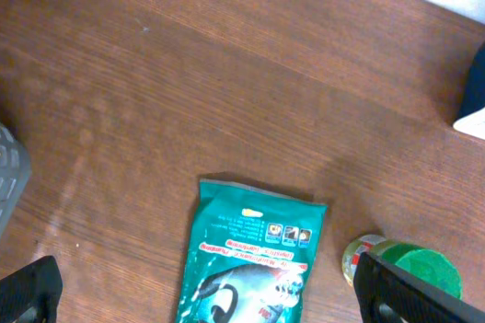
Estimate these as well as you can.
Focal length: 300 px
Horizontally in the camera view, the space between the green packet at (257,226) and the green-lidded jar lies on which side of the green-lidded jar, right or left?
Left.
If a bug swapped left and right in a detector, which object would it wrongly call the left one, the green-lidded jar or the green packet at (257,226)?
The green-lidded jar.
